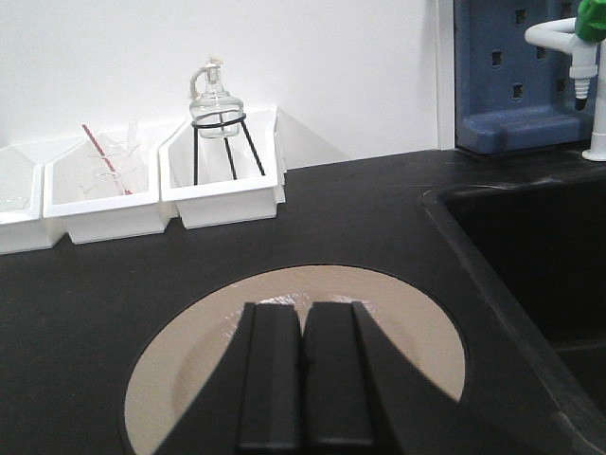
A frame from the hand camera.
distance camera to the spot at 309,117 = 807 millimeters
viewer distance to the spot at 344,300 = 392 millimeters
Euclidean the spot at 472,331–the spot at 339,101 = 511 millimeters
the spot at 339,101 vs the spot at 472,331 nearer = the spot at 472,331
